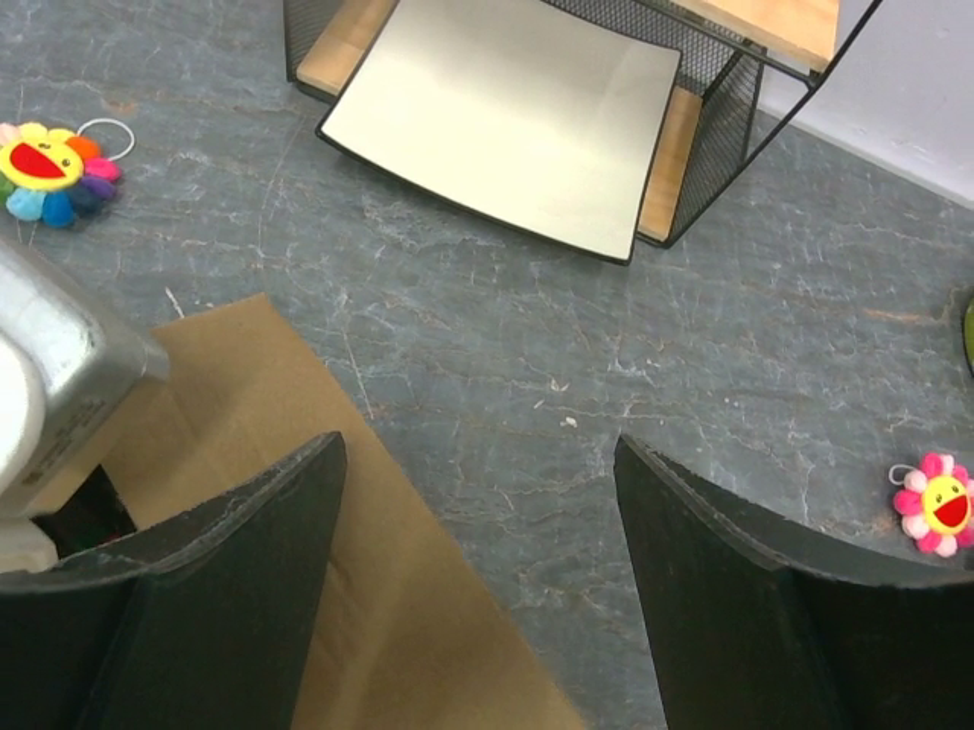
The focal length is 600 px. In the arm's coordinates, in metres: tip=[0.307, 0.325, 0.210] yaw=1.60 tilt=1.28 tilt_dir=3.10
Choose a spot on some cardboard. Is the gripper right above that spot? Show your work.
Cardboard: pixel (414, 645)
Where the gripper would land: (403, 543)
Error right in the image ≈ -0.012 m
Error up in the image ≈ -0.045 m
Image right, in the arm's axes = (cos(yaw), sin(yaw)) = (cos(1.60), sin(1.60)) = (-0.029, 1.000)
Image up, in the arm's axes = (-sin(yaw), cos(yaw)) = (-1.000, -0.029)
Move = error right · image right + error up · image up = -0.012 · (-0.029, 1.000) + (-0.045) · (-1.000, -0.029) = (0.045, -0.011) m
New position = tip + move = (0.307, 0.325) + (0.045, -0.011) = (0.352, 0.314) m
Distance to move = √(0.045² + (-0.011)²) = 0.046 m
Lined up (within 0.02 m)? 0.046 ≥ 0.02, so no
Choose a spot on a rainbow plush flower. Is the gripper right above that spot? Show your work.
Rainbow plush flower: pixel (55, 174)
Where the gripper would land: (403, 543)
Error right in the image ≈ -0.207 m
Error up in the image ≈ 0.195 m
Image right, in the arm's axes = (cos(yaw), sin(yaw)) = (cos(1.60), sin(1.60)) = (-0.029, 1.000)
Image up, in the arm's axes = (-sin(yaw), cos(yaw)) = (-1.000, -0.029)
Move = error right · image right + error up · image up = -0.207 · (-0.029, 1.000) + 0.195 · (-1.000, -0.029) = (-0.189, -0.213) m
New position = tip + move = (0.307, 0.325) + (-0.189, -0.213) = (0.118, 0.112) m
Distance to move = √((-0.189)² + (-0.213)²) = 0.285 m
Lined up (within 0.02 m)? 0.285 ≥ 0.02, so no
